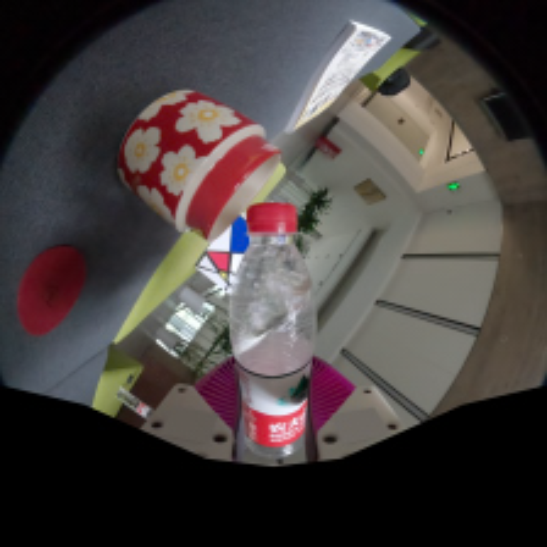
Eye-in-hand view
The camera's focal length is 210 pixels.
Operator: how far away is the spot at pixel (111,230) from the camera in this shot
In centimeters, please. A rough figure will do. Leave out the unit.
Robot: 14
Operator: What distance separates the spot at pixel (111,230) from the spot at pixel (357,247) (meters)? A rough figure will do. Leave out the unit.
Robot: 6.67
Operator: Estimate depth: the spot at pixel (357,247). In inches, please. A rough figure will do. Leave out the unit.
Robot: 244
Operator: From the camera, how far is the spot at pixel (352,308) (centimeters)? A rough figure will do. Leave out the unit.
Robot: 450
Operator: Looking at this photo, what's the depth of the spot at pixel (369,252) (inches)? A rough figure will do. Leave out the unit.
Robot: 222
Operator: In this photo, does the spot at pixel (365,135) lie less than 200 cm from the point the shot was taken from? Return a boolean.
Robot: false
